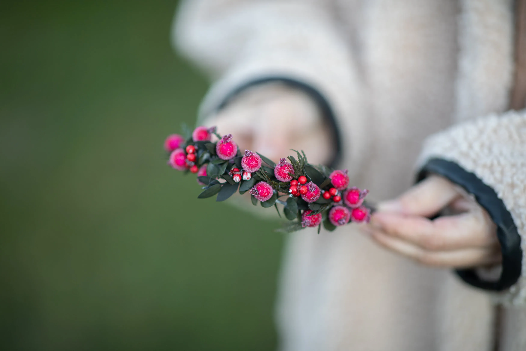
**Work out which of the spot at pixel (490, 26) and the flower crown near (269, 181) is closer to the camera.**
Looking at the spot at pixel (490, 26) and the flower crown near (269, 181), what sits nearer the lens is the flower crown near (269, 181).

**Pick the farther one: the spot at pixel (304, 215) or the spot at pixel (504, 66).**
Between the spot at pixel (304, 215) and the spot at pixel (504, 66), the greater distance from the camera belongs to the spot at pixel (504, 66).

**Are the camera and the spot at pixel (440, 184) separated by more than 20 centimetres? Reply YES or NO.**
YES

